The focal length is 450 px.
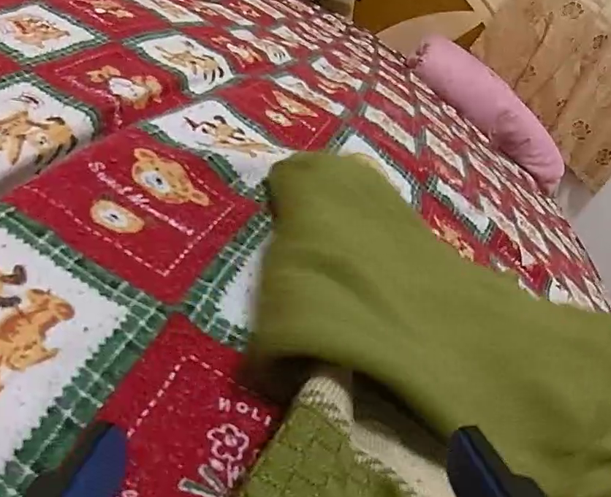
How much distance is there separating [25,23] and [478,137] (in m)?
1.017

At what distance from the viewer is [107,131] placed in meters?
0.218

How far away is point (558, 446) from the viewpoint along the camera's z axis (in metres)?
0.155

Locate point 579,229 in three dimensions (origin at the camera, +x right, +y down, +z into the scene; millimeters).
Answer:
(1215, -120, 1723)

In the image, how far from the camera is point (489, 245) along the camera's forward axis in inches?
16.47

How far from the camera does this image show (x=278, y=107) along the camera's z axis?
1.130 feet

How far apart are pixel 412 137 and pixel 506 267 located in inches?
8.72

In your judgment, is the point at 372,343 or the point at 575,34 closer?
the point at 372,343

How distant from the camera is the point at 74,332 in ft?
0.379

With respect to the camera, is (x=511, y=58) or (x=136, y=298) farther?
(x=511, y=58)

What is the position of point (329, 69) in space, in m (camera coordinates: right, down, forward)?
(0.036, -0.252, 0.592)

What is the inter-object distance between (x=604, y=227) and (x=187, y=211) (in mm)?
2044

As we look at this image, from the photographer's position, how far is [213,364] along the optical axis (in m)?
0.137

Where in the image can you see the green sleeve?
(449, 337)

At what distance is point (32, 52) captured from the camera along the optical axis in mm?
224

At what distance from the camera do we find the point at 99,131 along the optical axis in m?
0.211

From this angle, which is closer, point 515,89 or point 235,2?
point 235,2

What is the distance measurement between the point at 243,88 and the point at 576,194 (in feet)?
5.911
